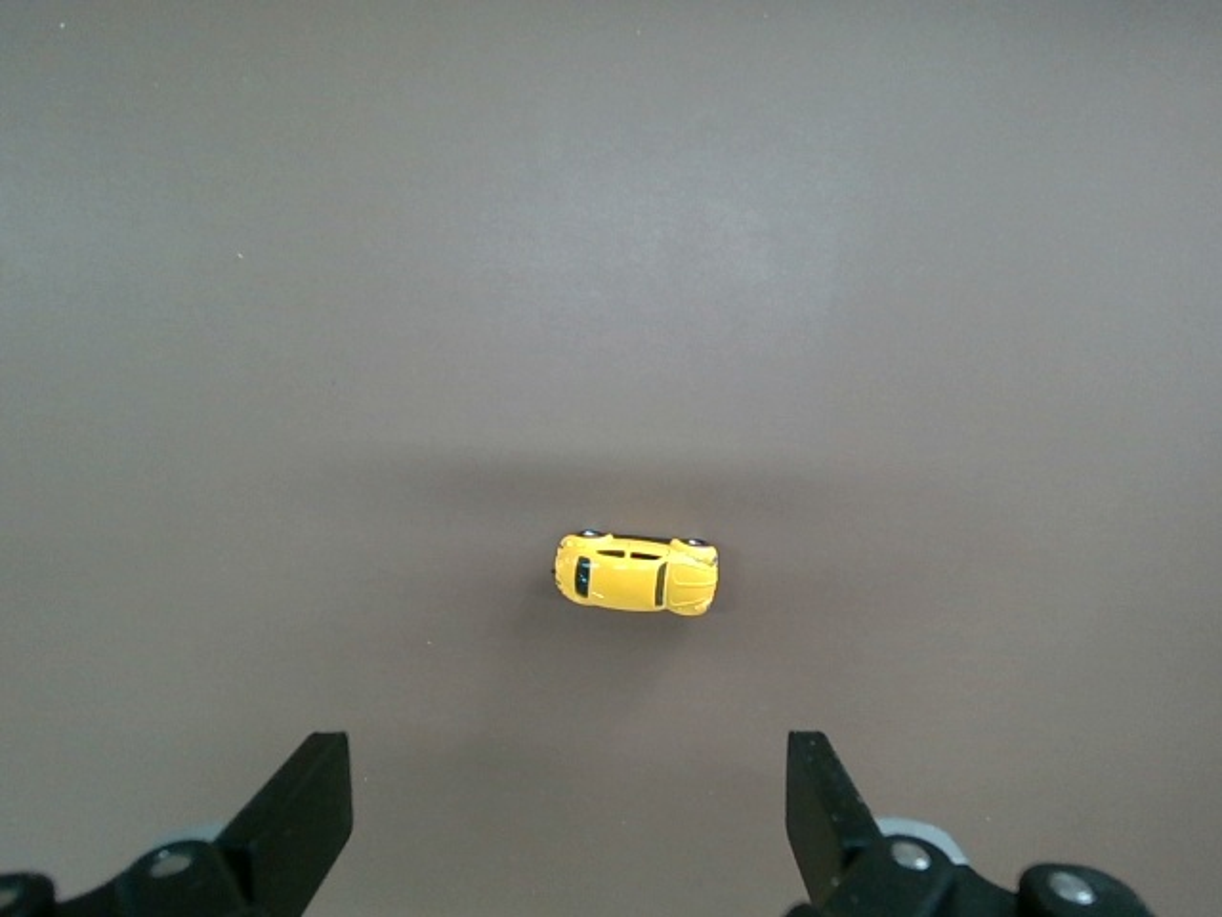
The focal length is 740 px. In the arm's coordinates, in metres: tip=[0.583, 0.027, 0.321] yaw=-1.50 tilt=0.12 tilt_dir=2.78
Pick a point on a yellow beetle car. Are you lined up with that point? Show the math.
Yellow beetle car: at (608, 572)
Spot straight below the gripper: (625, 464)
Error right in the picture ≈ -0.010 m
Error up in the picture ≈ -0.059 m
Picture right, in the arm's axes = (cos(yaw), sin(yaw)) = (cos(-1.50), sin(-1.50)) = (0.071, -0.997)
Picture up, in the arm's axes = (-sin(yaw), cos(yaw)) = (0.997, 0.071)
Move = error right * picture right + error up * picture up = -0.010 * (0.071, -0.997) + (-0.059) * (0.997, 0.071) = (-0.060, 0.006) m
Goal = tip + move = (0.583, 0.027) + (-0.060, 0.006) = (0.523, 0.033) m
Length of the move = sqrt((-0.060)^2 + 0.006^2) = 0.060 m
Lined up (within 0.02 m)? 0.060 >= 0.02, so no
